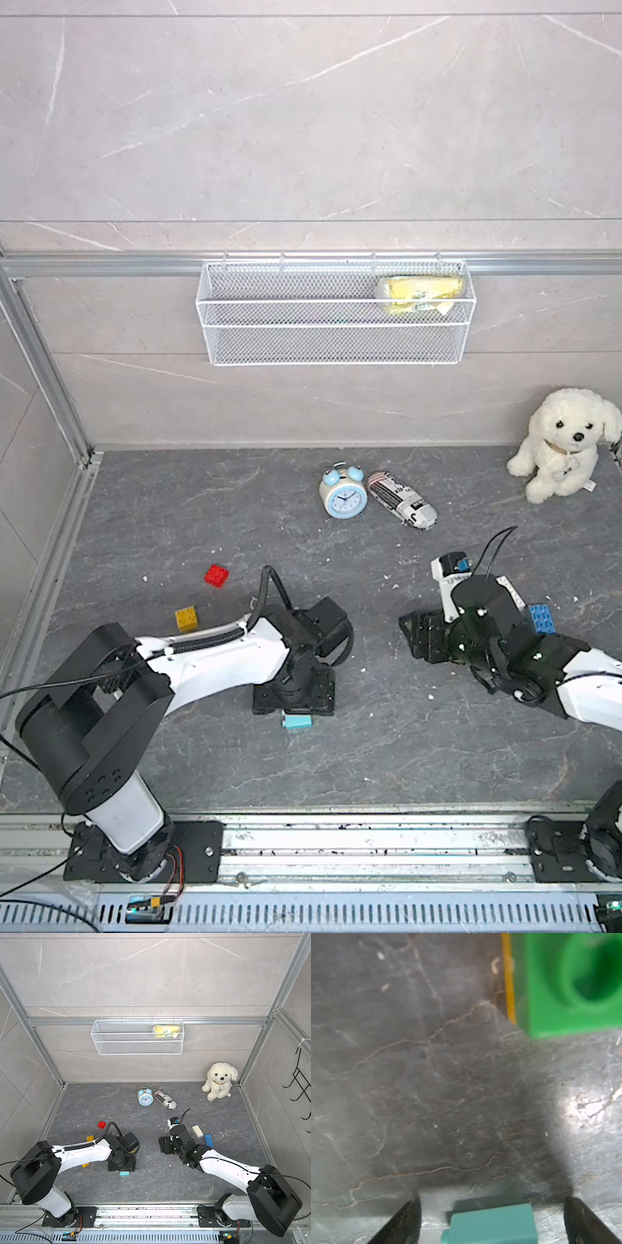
<question>Estimate depth: the light blue lego brick at (494, 1241).</question>
<answer>84 mm.</answer>
